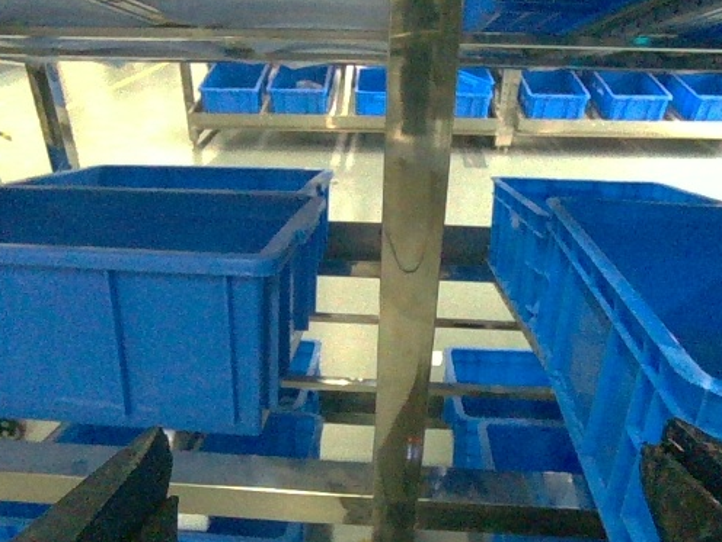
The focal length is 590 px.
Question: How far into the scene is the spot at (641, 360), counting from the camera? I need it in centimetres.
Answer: 38.4cm.

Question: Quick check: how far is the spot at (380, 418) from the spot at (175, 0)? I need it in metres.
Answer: 0.343m.

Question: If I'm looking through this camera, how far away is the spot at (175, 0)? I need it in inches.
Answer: 17.3in.

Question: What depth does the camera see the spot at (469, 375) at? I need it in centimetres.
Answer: 130.4cm.

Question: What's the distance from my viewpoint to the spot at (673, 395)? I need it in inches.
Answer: 13.5in.

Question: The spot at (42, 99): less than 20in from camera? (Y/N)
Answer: N.

